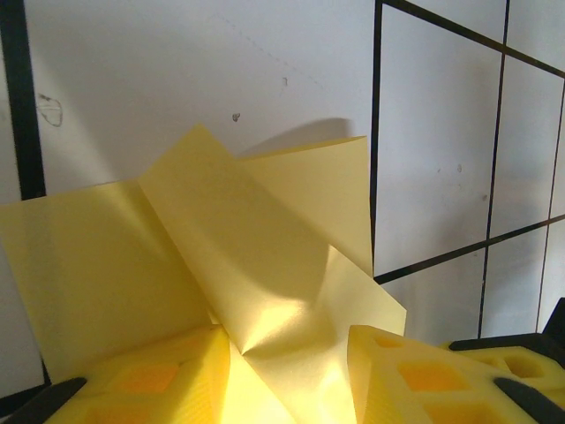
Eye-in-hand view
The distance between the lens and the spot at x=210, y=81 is 8.4 centimeters.
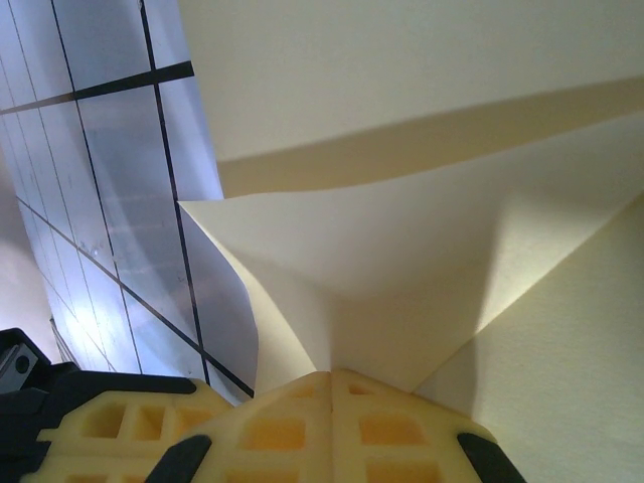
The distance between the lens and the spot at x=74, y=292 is 36.2 centimeters.
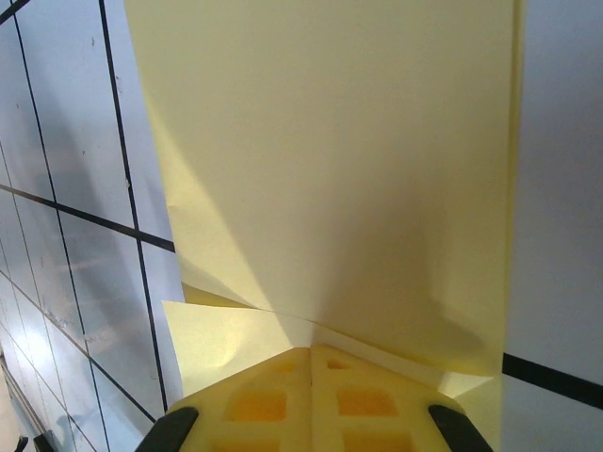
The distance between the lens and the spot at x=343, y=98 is 7.2 centimeters.
